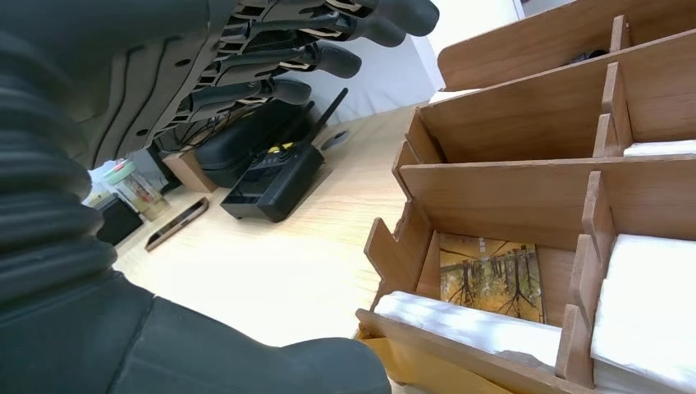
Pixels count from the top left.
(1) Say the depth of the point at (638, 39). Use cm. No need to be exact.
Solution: 15 cm.
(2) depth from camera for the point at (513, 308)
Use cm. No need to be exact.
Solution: 17 cm.
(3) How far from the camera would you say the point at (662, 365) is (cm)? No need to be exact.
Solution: 10 cm.
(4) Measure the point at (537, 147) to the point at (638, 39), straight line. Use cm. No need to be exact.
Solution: 6 cm.
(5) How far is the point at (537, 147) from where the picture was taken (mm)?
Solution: 185 mm.
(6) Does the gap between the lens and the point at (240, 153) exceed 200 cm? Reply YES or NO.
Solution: NO.
